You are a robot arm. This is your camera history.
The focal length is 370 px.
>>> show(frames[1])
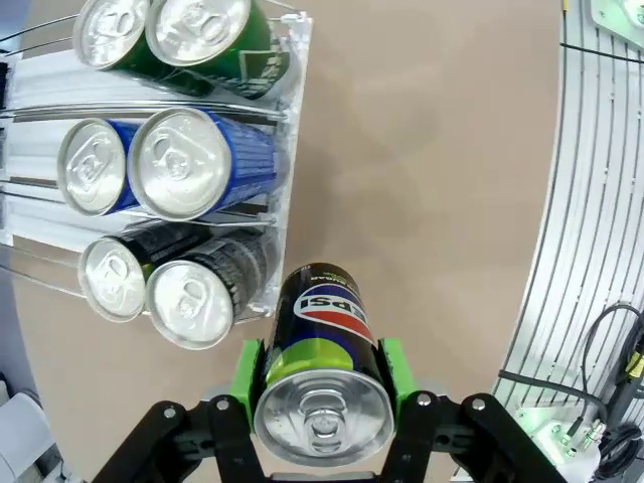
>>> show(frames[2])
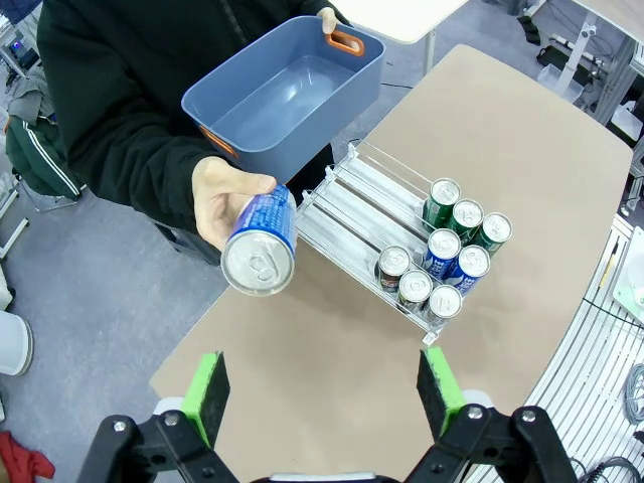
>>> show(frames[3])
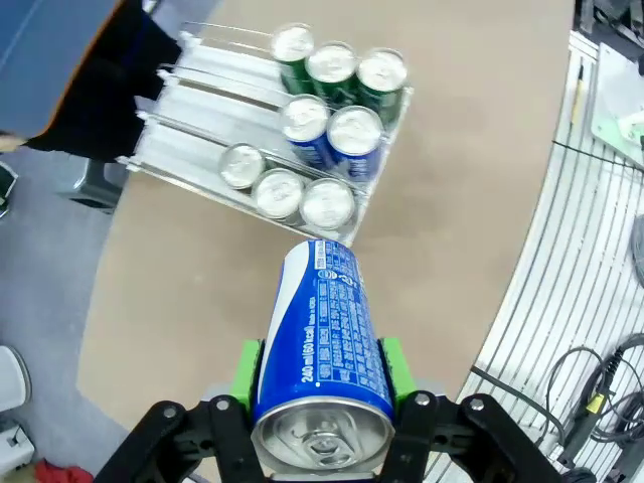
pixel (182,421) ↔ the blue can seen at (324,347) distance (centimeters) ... 5.2
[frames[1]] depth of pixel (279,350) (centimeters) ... 12.6
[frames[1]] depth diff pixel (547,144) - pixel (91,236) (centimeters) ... -5.2
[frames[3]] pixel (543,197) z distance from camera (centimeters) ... 56.2
